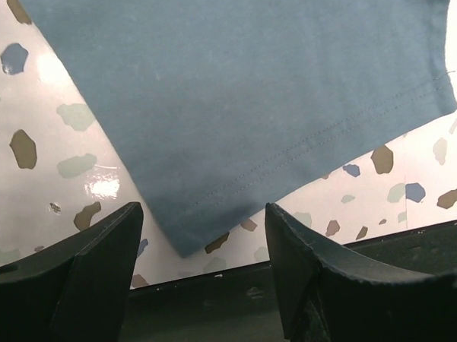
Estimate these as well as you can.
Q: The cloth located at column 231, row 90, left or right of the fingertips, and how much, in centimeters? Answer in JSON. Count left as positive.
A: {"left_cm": -1.6}
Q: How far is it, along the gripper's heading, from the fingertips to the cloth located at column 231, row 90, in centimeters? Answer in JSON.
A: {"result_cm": 5.5}
